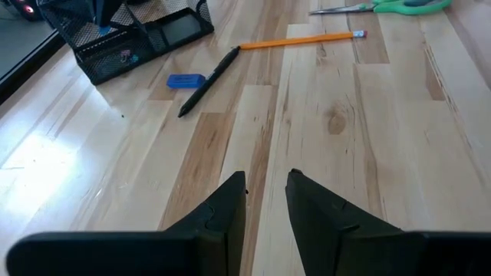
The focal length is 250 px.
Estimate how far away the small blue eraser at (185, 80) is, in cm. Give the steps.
Physical size ≈ 5.0 cm
Endpoints: (167, 80), (204, 80)
Apparent size = 204 - 167 = 37 px
Distance = focal length × physical size / apparent size = 250 × 5.0 / 37 = 33.8 cm
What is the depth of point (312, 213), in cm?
7.6
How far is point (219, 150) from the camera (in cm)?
25.4
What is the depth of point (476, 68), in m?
0.27
